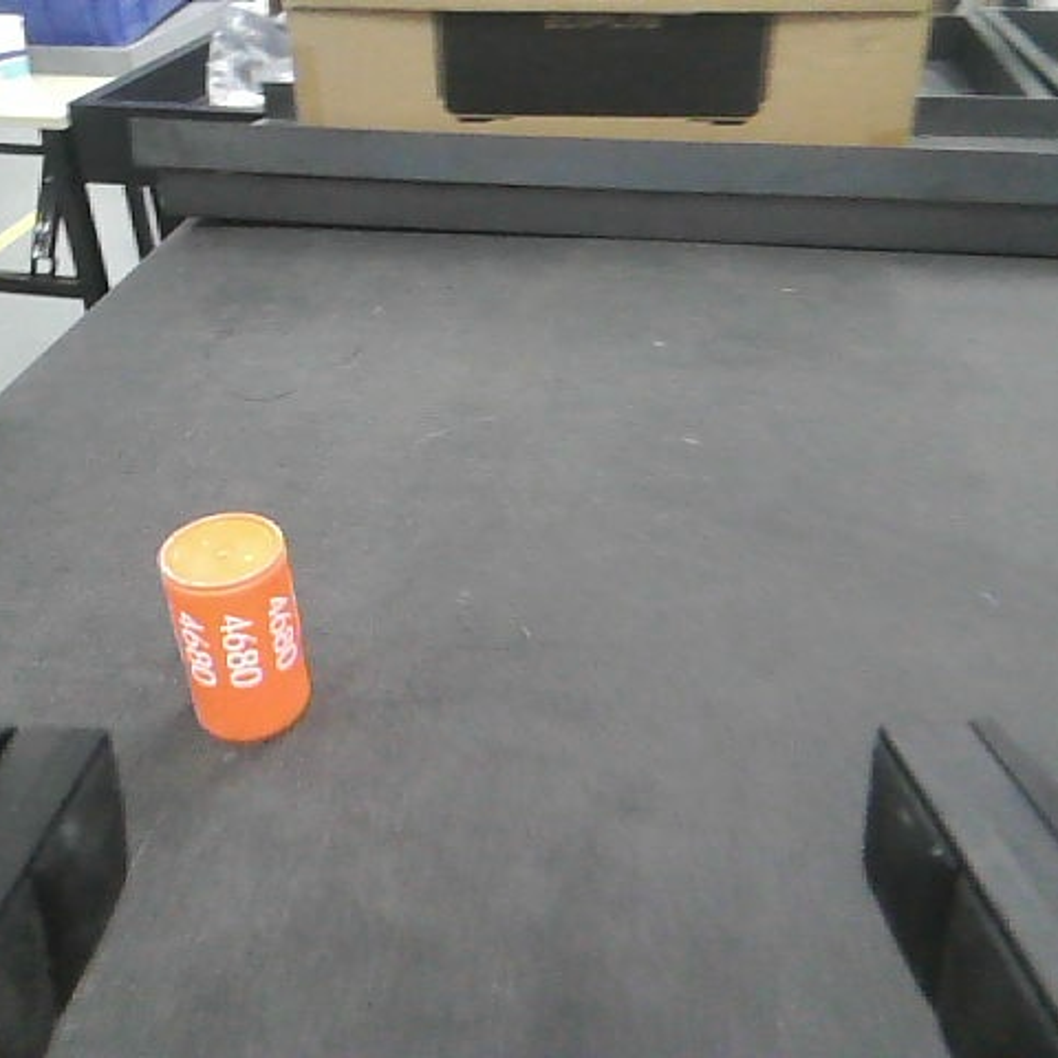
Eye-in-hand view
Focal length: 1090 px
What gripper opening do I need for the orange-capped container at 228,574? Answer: 47 millimetres.
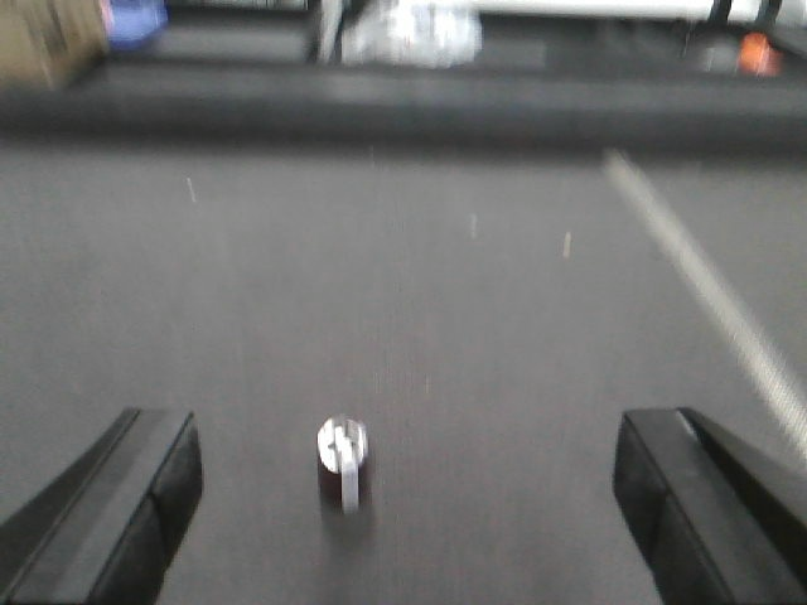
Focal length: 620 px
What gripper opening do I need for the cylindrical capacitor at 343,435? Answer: 27 millimetres.
